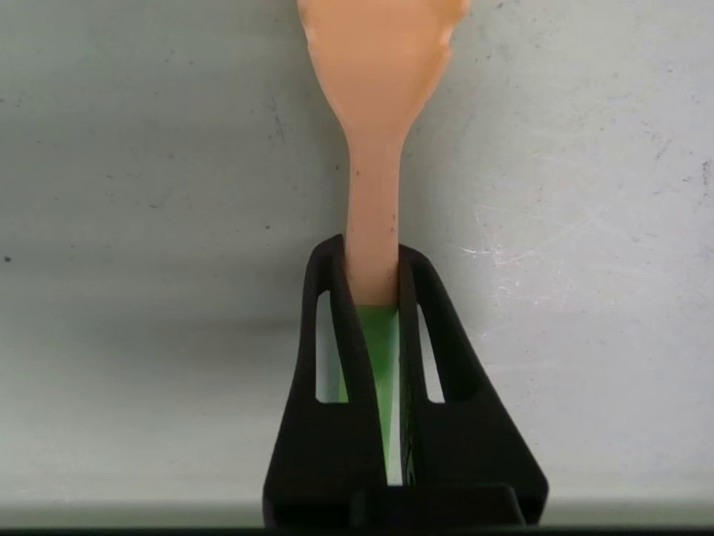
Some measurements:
[INFO] the surface at (x=207, y=494) distance from viewpoint: 6 in
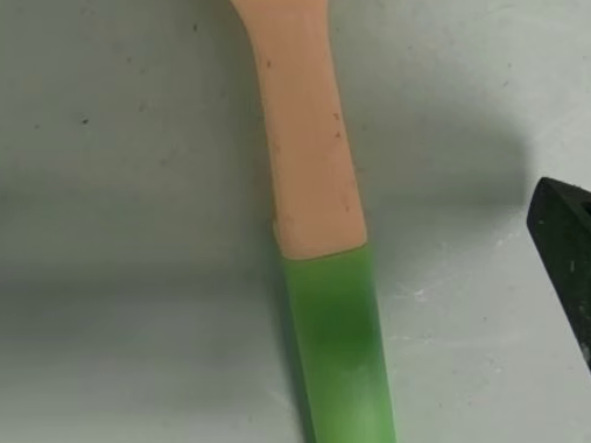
[INFO] the fork seen at (x=314, y=181) distance from viewpoint: 5 in
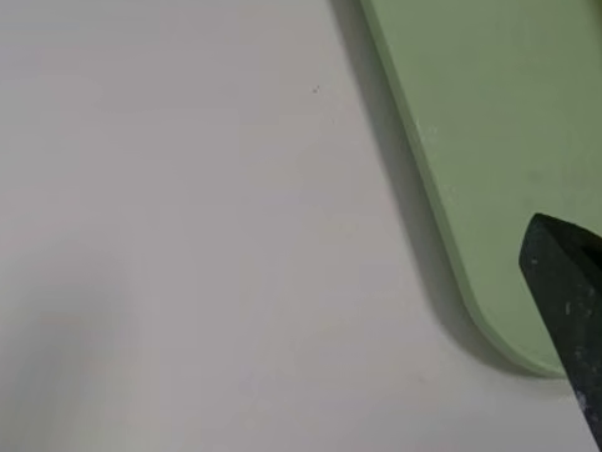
[INFO] the green tray seen at (x=482, y=54) distance from viewpoint: 12 in
